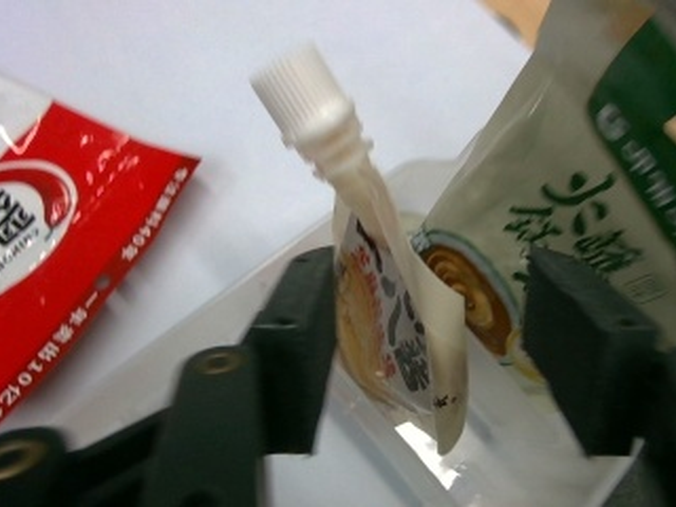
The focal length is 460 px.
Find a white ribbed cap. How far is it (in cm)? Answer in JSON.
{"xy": [305, 100], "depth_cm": 9.5}
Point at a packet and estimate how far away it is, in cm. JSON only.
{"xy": [62, 191], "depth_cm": 24.0}
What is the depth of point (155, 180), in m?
0.244
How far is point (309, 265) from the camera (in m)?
0.100
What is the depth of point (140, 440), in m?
0.062
